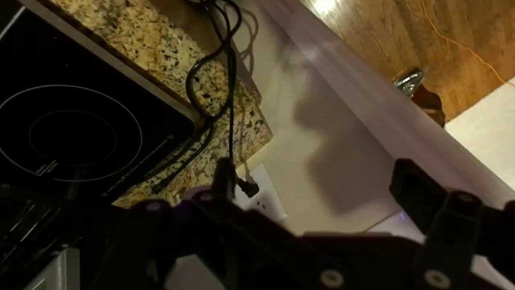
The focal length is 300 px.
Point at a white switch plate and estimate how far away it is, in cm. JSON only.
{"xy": [265, 201], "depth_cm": 51.1}
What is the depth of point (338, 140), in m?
0.466
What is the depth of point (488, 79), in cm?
244.5
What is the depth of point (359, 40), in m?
1.788
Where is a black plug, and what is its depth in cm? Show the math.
Pixel: (249, 187)
Opposite edges: (242, 178), (256, 194)
Size in pixels = √((256 - 242)² + (194 - 178)²) = 21 px
Real size ≈ 3.9 cm
Depth = focal length × real size / size in pixels = 300 × 3.9 / 21 = 55.7 cm
